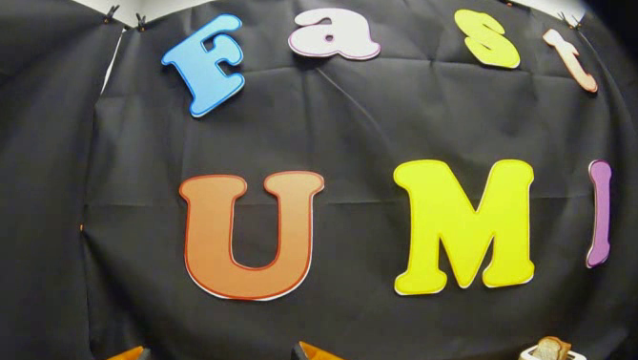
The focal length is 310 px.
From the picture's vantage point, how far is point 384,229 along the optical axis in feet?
1.836

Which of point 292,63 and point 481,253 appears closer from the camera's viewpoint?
point 481,253

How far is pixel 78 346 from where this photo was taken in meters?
0.426

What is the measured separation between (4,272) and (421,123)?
943mm

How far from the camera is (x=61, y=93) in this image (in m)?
0.535

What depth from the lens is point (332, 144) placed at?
61.5 centimetres

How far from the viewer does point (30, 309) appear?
359mm

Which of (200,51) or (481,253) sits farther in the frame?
(200,51)

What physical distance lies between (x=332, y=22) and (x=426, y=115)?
1.143 feet

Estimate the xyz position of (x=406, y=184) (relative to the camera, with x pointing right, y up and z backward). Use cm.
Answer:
(17.0, -0.6, -56.8)

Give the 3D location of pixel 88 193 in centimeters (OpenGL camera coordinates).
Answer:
(-53.1, -1.8, -55.6)

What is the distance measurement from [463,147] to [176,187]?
610 millimetres

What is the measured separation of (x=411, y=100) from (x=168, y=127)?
0.551 metres

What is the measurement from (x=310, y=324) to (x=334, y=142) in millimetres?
403

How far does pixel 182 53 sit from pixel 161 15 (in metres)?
0.277

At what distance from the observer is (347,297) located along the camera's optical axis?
528 millimetres

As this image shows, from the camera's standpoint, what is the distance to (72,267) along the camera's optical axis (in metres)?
0.481

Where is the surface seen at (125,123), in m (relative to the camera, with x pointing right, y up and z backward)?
(-0.462, 0.179, -0.629)

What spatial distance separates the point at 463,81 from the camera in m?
0.606

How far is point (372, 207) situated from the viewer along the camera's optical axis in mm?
572

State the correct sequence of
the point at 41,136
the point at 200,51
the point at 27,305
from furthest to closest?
the point at 200,51 → the point at 41,136 → the point at 27,305

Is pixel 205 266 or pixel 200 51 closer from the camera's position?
pixel 205 266

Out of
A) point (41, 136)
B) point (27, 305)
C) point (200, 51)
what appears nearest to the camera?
point (27, 305)
